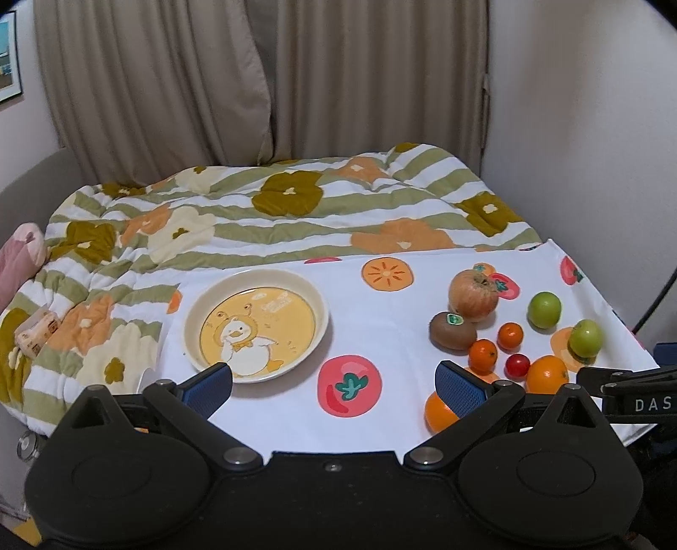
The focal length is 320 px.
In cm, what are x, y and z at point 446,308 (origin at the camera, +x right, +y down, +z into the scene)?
(16.3, 2.2, 43.8)

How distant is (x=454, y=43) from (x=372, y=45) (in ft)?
1.255

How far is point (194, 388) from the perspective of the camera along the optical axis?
10.8 cm

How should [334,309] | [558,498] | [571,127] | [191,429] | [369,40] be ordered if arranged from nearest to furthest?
[558,498]
[191,429]
[334,309]
[571,127]
[369,40]

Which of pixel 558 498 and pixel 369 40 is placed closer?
pixel 558 498

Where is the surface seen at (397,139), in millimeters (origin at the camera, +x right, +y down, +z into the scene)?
(308, -735, 1370)

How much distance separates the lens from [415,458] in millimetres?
61

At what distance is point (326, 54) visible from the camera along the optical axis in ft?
3.446

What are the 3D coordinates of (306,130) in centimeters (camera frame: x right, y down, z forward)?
(-12.1, -73.6, 129.2)

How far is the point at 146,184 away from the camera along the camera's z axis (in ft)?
4.432

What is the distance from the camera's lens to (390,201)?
96.0 centimetres

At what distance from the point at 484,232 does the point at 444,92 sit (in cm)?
82.9

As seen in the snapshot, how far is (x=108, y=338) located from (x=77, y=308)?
0.220 m

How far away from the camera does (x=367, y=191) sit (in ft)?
3.308

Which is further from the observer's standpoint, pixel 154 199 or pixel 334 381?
pixel 154 199

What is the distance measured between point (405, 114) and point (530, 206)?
69.8 cm

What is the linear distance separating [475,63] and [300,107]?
852 millimetres

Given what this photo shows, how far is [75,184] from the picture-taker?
1.115m

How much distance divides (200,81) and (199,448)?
1.445m

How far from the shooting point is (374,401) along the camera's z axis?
339 millimetres

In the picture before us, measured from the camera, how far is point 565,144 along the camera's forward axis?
78.4 centimetres

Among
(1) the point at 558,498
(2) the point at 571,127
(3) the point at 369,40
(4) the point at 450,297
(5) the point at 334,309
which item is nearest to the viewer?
(1) the point at 558,498

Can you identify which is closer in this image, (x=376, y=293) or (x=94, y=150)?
(x=376, y=293)
